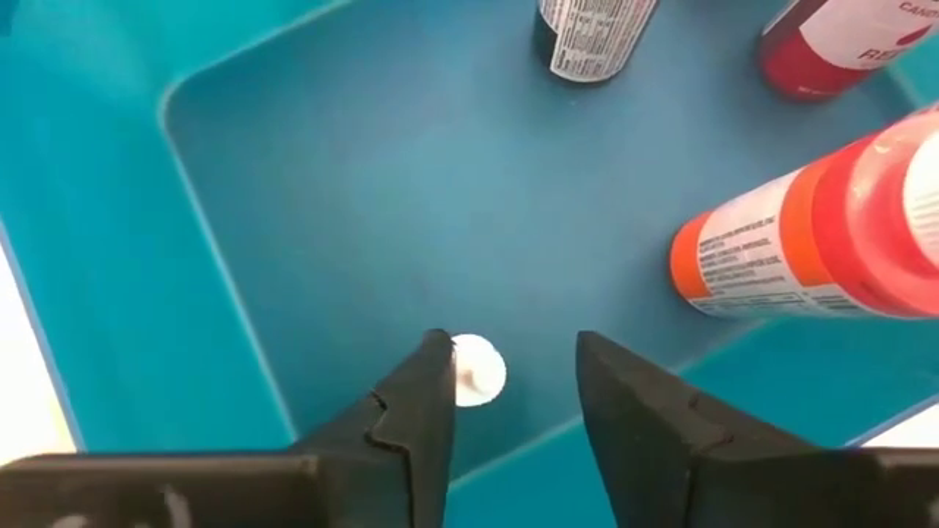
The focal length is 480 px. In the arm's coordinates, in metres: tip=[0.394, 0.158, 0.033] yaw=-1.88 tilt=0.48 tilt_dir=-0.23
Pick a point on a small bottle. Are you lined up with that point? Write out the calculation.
Small bottle: at (832, 38)
Going straight down, the gripper lands at: (509, 342)
Error right in the image ≈ 0.093 m
Error up in the image ≈ 0.087 m
Image right, in the arm's axes = (cos(yaw), sin(yaw)) = (cos(-1.88), sin(-1.88)) = (-0.304, -0.953)
Image up, in the arm's axes = (-sin(yaw), cos(yaw)) = (0.953, -0.304)
Move = error right × image right + error up × image up = 0.093 × (-0.304, -0.953) + 0.087 × (0.953, -0.304) = (0.055, -0.115) m
Goal = tip + move = (0.394, 0.158) + (0.055, -0.115) = (0.449, 0.043) m
Length of the move = √(0.055² + (-0.115)²) = 0.127 m
Lined up (within 0.02 m)? 0.127 ≥ 0.02, so no
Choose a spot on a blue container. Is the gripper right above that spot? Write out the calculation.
Blue container: at (314, 178)
Going straight down, the gripper lands at: (509, 342)
Error right in the image ≈ -0.067 m
Error up in the image ≈ 0.056 m
Image right, in the arm's axes = (cos(yaw), sin(yaw)) = (cos(-1.88), sin(-1.88)) = (-0.304, -0.953)
Image up, in the arm's axes = (-sin(yaw), cos(yaw)) = (0.953, -0.304)
Move = error right × image right + error up × image up = -0.067 × (-0.304, -0.953) + 0.056 × (0.953, -0.304) = (0.074, 0.047) m
Goal = tip + move = (0.394, 0.158) + (0.074, 0.047) = (0.468, 0.205) m
Length of the move = √(0.074² + 0.047²) = 0.088 m
Lined up (within 0.02 m)? 0.088 ≥ 0.02, so no
